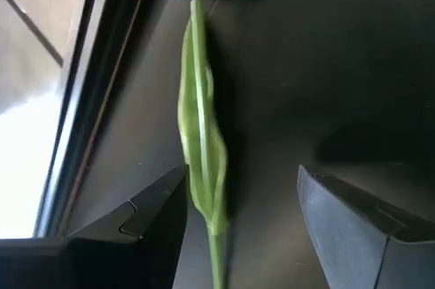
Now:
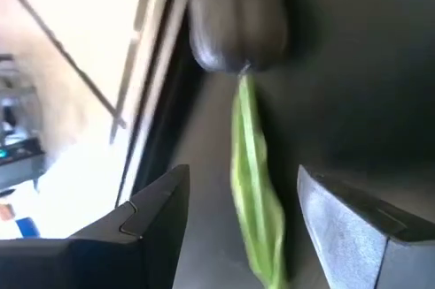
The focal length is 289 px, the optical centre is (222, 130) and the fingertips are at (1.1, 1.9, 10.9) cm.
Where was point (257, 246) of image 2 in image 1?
[200, 184]
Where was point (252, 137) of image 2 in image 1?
[199, 69]
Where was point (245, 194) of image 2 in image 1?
[191, 133]
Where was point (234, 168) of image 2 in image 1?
[181, 103]
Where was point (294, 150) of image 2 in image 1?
[245, 95]
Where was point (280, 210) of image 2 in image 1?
[223, 146]
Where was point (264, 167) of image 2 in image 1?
[210, 102]
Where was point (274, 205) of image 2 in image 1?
[217, 140]
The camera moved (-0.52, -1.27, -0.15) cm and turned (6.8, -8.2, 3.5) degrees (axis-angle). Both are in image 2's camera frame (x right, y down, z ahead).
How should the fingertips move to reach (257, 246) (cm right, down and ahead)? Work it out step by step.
In image 1: (200, 184)
Lens distortion: small
With the camera's turn undone = (200, 184) rotated by (-6.8, 8.2, -3.5) degrees = (246, 221)
Shift in y = 221 - 246 = -25 px
Pixels from centre = 221 - 130 = 91 px
Depth = (focal length · move down - pixels from centre · move ahead) / shift = (289 · (-1.27) - 91 · (-0.15)) / (-25) = (-367.03 - (-13.65)) / (-25) = -353.38 / (-25) = 14.1 cm
Right of the camera = (x - centre x) · depth / focal length = (257 - 222) · 14.1 / 289 = 1.7 cm
Down from the camera = (y - centre y) · depth / focal length = (246 - 130) · 14.1 / 289 = 5.7 cm
Offset = (right, down, depth) - fingertips = (1.7, 5.7, 14.1) - (1.1, 1.9, 10.9) = (0.6, 3.8, 3.2) cm
Between the fingers? no
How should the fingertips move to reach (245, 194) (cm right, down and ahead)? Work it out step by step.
In image 1: (191, 133)
Lens distortion: small
With the camera's turn undone = (191, 133) rotated by (-6.8, 8.2, -3.5) degrees = (234, 168)
Shift in y = 168 - 194 = -26 px
Pixels from centre = 168 - 130 = 38 px
Depth = (focal length · move down - pixels from centre · move ahead) / shift = (289 · (-1.27) - 38 · (-0.15)) / (-26) = (-367.03 - (-5.7)) / (-26) = -361.33 / (-26) = 13.9 cm
Right of the camera = (x - centre x) · depth / focal length = (245 - 222) · 13.9 / 289 = 1.1 cm
Down from the camera = (y - centre y) · depth / focal length = (194 - 130) · 13.9 / 289 = 3.1 cm
Offset = (right, down, depth) - fingertips = (1.1, 3.1, 13.9) - (1.1, 1.9, 10.9) = (0.0, 1.2, 3.0) cm
Between the fingers? no
